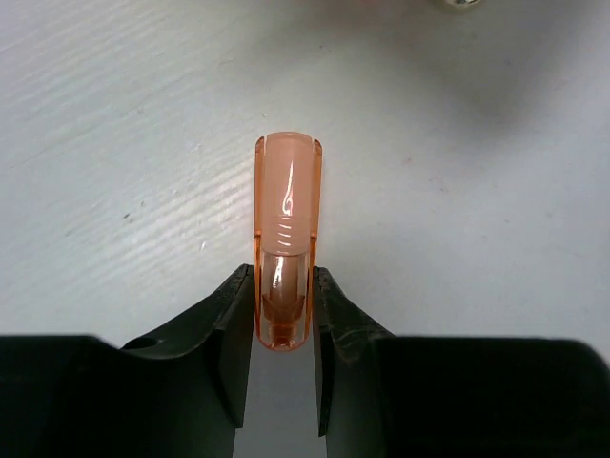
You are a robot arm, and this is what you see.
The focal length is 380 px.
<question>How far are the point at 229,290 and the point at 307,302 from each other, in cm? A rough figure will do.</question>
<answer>Around 5 centimeters.</answer>
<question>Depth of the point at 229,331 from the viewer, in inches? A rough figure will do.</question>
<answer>Somewhere near 4 inches.</answer>
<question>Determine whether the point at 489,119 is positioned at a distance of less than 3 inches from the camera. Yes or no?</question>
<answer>No</answer>
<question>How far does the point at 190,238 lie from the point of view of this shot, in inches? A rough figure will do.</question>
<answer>I'd estimate 6 inches.</answer>
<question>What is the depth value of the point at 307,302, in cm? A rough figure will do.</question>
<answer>I'd say 15 centimeters.</answer>
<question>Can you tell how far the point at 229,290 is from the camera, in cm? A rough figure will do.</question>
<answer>It's roughly 11 centimeters from the lens.</answer>
